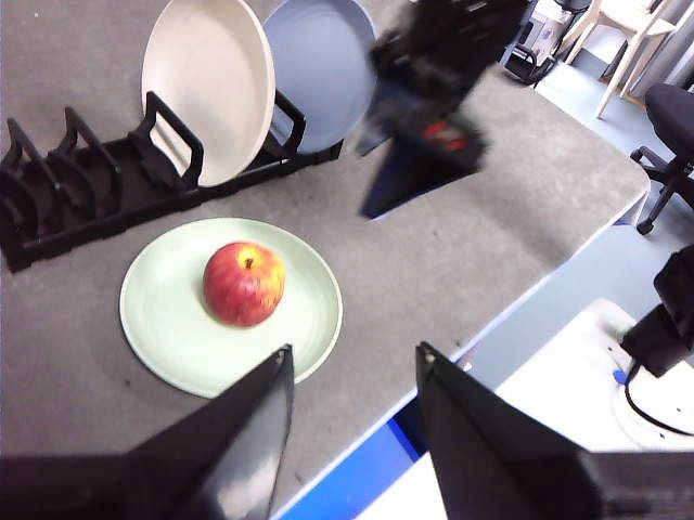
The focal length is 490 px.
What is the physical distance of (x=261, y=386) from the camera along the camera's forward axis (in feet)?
0.340

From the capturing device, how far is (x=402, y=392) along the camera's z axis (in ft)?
1.541

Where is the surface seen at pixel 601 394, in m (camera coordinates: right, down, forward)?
(0.263, 0.144, 0.529)

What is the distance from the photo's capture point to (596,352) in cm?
56.8

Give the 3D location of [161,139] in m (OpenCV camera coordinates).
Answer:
(-0.226, -0.142, 0.576)

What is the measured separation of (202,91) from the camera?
550 mm

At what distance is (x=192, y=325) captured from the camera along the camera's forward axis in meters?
0.450

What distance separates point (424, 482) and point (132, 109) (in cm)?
55.2

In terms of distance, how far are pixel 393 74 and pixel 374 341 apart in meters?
0.259

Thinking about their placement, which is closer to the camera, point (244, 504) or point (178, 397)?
point (244, 504)

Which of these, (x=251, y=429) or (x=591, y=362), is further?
(x=591, y=362)

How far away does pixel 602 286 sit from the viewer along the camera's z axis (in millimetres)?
1896

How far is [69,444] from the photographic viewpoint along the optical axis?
1.206 ft

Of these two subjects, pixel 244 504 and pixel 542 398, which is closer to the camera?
pixel 244 504

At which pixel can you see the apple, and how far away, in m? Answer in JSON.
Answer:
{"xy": [244, 284], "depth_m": 0.419}

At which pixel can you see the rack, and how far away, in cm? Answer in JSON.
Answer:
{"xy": [86, 185], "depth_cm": 49.9}

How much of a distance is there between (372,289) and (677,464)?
1.597ft

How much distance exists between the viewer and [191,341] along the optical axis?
1.440 ft

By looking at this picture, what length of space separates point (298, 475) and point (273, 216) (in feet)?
0.955
